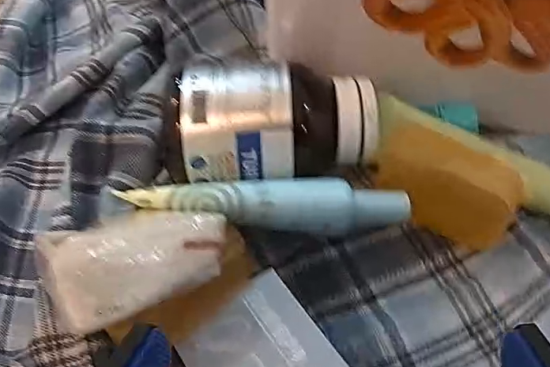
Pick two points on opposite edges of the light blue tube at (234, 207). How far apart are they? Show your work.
True size ≈ 10.4 cm
Edge pixels: (136, 207), (411, 207)
Apparent size = 411 - 136 = 275 px
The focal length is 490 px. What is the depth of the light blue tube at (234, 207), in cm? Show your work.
Depth = focal length * true size / apparent size = 490 * 10.4 / 275 = 18.5 cm
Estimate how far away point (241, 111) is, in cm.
18.2
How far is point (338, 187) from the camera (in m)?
0.179
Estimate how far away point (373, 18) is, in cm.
20.3
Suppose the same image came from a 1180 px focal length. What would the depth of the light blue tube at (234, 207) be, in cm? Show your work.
Depth = focal length * true size / apparent size = 1180 * 10.4 / 275 = 44.6 cm
